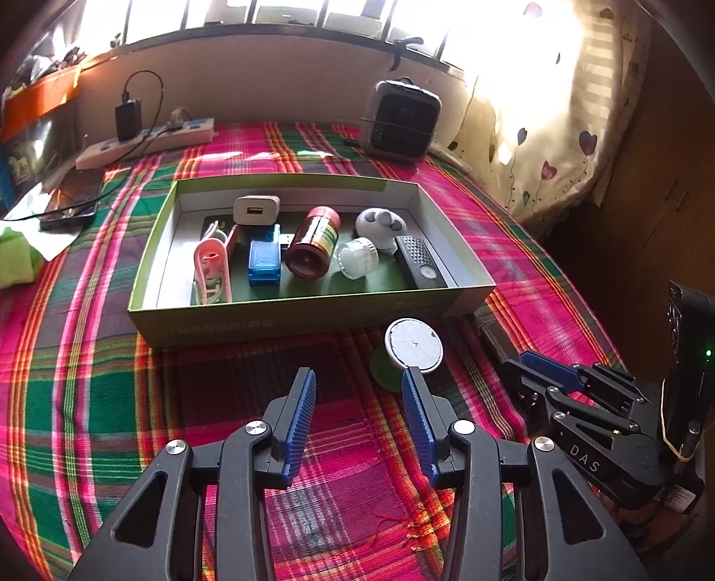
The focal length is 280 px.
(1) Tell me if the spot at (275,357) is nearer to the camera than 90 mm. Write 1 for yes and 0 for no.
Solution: 0
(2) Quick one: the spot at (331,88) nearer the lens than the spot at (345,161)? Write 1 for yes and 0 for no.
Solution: 0
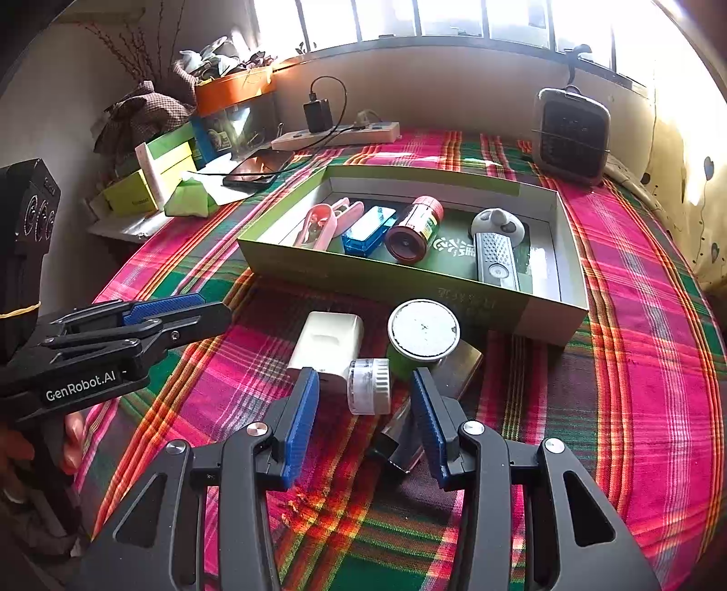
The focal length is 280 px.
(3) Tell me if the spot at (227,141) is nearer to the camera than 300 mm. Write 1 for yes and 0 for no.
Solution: 0
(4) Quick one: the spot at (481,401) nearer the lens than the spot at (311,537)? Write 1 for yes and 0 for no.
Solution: 0
